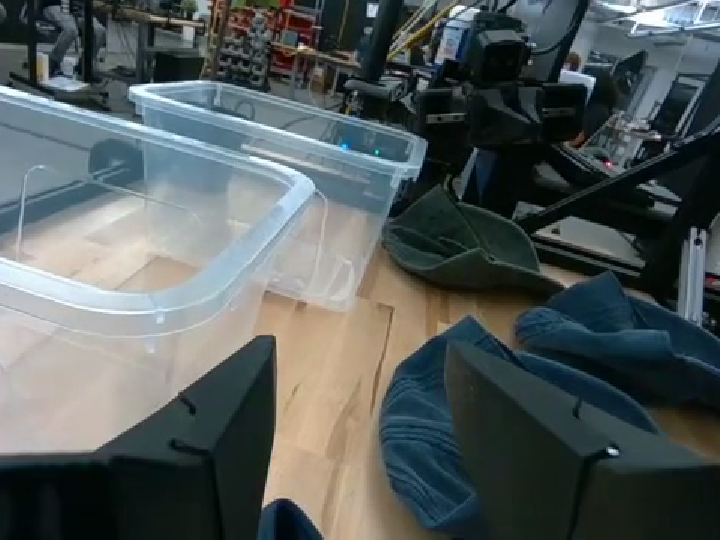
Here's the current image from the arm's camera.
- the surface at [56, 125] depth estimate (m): 0.361
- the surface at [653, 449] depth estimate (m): 0.064
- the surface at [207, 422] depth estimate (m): 0.065
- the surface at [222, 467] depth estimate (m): 0.062
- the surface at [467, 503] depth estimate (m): 0.261
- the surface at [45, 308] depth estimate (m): 0.157
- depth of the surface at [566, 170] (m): 0.736
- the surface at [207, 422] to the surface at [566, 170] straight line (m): 0.762
